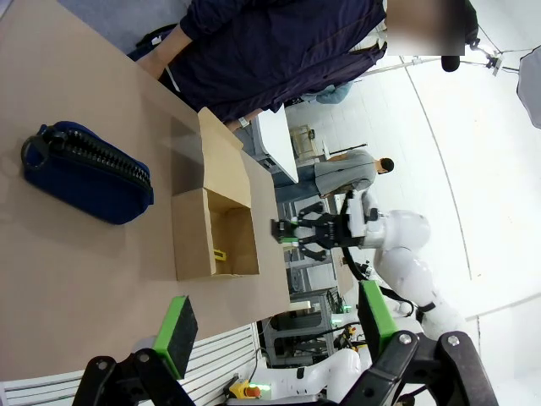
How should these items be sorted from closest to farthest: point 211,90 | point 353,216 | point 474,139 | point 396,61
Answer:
1. point 353,216
2. point 211,90
3. point 474,139
4. point 396,61

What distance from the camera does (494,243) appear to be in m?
3.378

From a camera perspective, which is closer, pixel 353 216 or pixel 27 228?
pixel 27 228

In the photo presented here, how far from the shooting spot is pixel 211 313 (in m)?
0.688

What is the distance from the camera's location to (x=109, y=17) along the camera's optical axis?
1.489m

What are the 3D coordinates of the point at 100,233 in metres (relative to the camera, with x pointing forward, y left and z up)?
(0.436, 0.272, -0.042)

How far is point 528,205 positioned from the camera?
3.231m

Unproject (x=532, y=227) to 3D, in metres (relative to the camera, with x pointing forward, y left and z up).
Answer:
(3.150, -3.628, -0.273)

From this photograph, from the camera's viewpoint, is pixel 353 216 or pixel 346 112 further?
pixel 346 112

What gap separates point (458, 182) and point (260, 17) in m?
4.126

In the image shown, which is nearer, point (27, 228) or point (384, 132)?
point (27, 228)

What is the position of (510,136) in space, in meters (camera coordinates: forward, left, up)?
(3.513, -3.597, 1.062)

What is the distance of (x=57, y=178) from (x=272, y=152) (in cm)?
116.6

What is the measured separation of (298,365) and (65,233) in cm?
267.5

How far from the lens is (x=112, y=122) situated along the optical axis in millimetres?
503

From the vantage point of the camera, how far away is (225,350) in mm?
916

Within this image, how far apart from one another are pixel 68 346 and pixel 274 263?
34.65 inches

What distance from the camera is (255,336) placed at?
1.143m

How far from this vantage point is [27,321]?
0.899 ft

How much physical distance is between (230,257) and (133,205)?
16.49 inches

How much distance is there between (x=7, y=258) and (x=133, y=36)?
1989 mm

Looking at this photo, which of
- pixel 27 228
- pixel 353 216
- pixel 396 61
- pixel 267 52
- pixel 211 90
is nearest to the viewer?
pixel 27 228

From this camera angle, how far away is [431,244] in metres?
3.774
